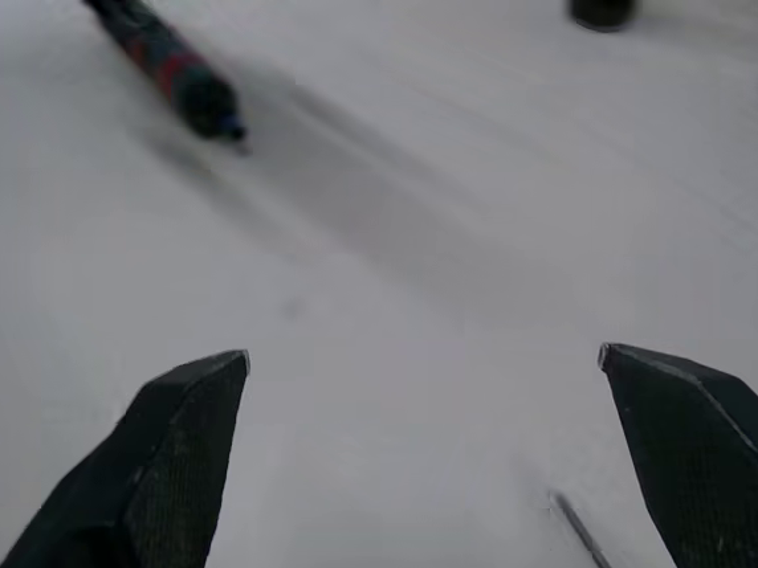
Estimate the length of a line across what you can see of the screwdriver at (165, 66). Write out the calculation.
Real size ≈ 2.8 cm
Opposite edges: (151, 81), (188, 46)
Size in the image = √((188 − 151)² + (81 − 46)²) = 51 px
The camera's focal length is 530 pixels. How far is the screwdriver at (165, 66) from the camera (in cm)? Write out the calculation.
Depth = focal length × real size ÷ size in the image = 530 × 2.8 ÷ 51 = 29.1 cm
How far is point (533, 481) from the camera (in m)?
0.18
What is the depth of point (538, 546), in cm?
16.4
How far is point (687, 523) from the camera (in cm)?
7.4
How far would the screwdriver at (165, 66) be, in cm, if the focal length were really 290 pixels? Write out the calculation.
Depth = focal length × real size ÷ size in the image = 290 × 2.8 ÷ 51 = 15.9 cm
